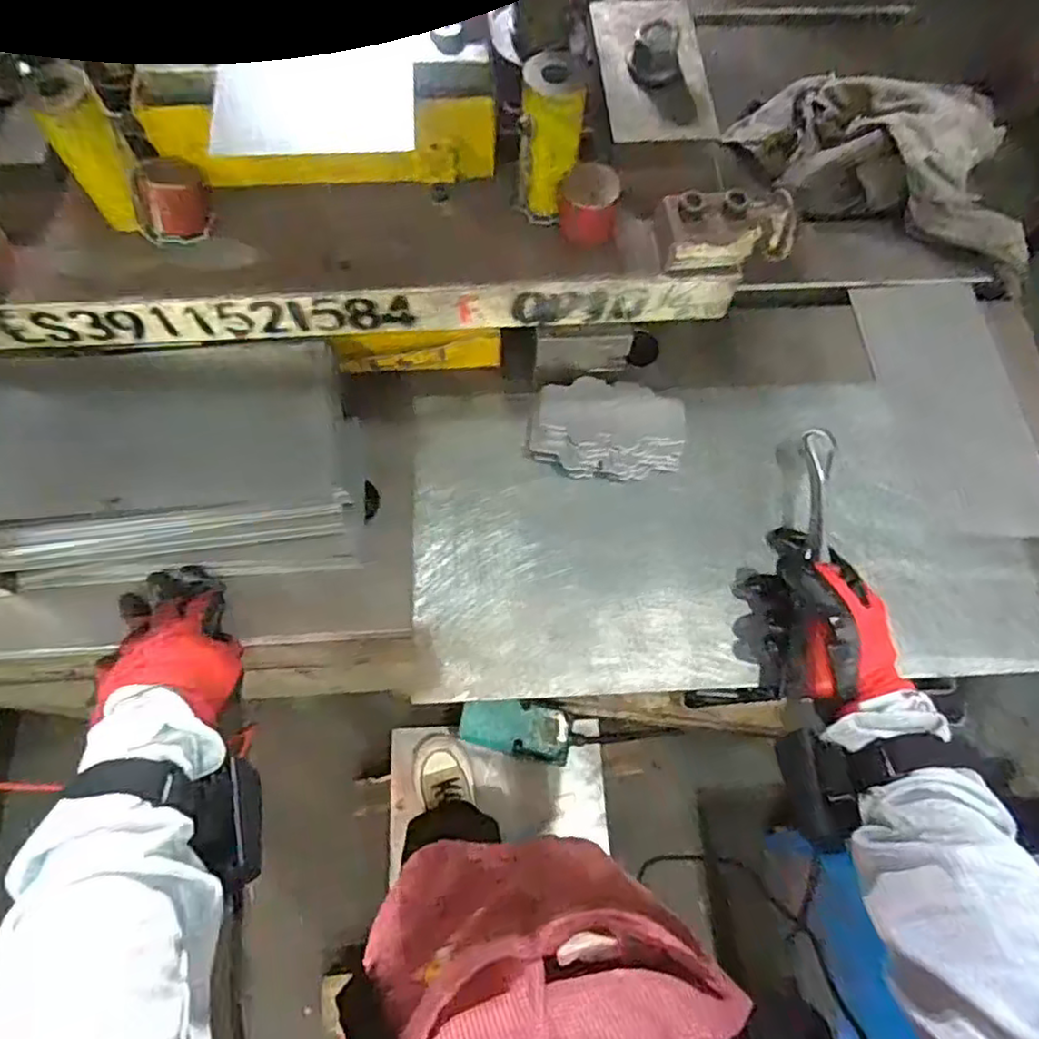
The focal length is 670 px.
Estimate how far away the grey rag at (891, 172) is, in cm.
64.4
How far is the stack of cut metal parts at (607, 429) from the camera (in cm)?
55.5
